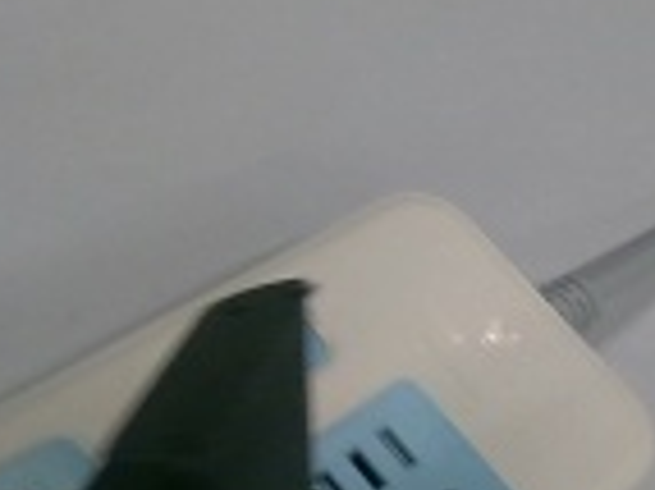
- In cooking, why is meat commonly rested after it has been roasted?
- Resting helps the meat retain its juices when it is carved.
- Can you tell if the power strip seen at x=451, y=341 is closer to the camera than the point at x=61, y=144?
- Yep.
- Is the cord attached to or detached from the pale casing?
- It is attached.
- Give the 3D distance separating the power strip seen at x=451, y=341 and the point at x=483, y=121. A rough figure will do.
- ~0.09 m.
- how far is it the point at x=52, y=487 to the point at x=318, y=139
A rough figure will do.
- ~0.11 m.
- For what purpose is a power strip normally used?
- It is used to supply electricity to several devices from a single wall outlet.
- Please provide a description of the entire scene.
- A cream-coloured power strip with light blue socket panels lies at an angle on a plain grey surface. A grey cord extends from its right end towards the edge of the image. A dark, tapered object, probably a finger of the gripper, covers part of the strip in the foreground.
